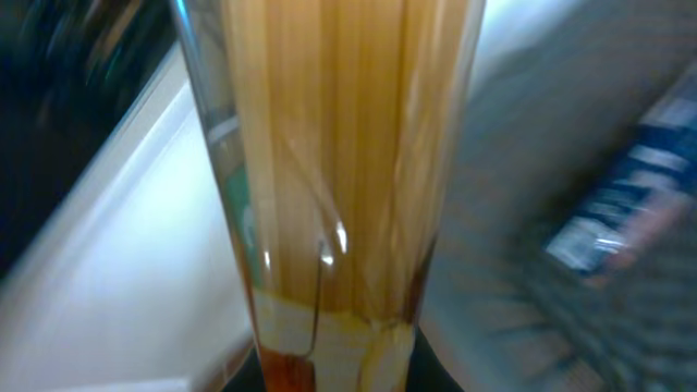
Operator: What's the depth of point (x=188, y=124) in this frame?
Robot: 37.0cm
Operator: From the camera's point of view, is point (x=611, y=95) or point (x=80, y=347) farther away?
Robot: point (x=80, y=347)
Operator: For this photo, is point (x=644, y=76) or point (x=31, y=237) closer to the camera?
Robot: point (x=644, y=76)
Operator: For this image, determine the depth of point (x=28, y=160).
Robot: 38.9cm
Operator: Is the camera more than 19cm away from point (x=621, y=274)? (yes/no)
Robot: yes
Operator: Any idea how far point (x=188, y=124) is from point (x=80, y=347)?
Robot: 37.2cm
